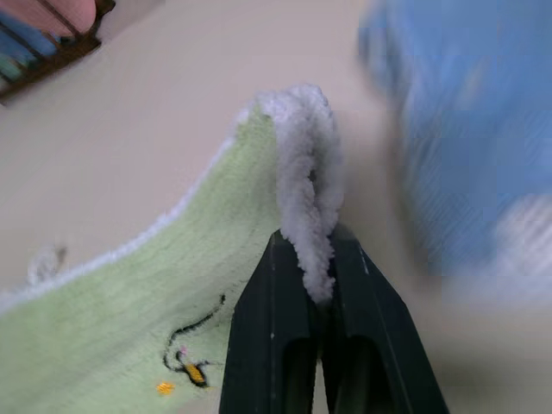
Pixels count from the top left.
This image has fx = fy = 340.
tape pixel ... Can't see any tape
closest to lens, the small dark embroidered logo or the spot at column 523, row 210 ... The spot at column 523, row 210
